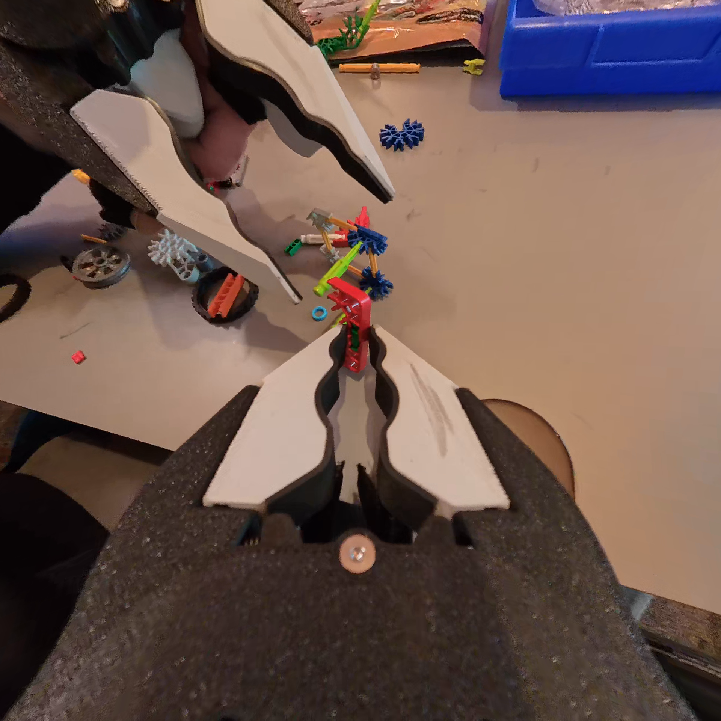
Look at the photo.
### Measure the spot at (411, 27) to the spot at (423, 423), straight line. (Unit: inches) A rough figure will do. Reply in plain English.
The distance separating the spot at (411, 27) and the spot at (423, 423) is roughly 17 inches.

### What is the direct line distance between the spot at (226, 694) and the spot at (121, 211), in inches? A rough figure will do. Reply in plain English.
The actual distance between the spot at (226, 694) and the spot at (121, 211) is close to 8 inches.

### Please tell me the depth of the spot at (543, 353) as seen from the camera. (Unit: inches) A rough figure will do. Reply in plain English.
The distance from the camera to the spot at (543, 353) is 7 inches.

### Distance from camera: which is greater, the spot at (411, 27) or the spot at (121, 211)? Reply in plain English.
Of the spot at (411, 27) and the spot at (121, 211), the more distant from the viewpoint is the spot at (411, 27).

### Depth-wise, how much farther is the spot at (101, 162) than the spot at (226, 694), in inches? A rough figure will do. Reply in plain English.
The depth of the spot at (101, 162) exceeds that of the spot at (226, 694) by 3 inches.

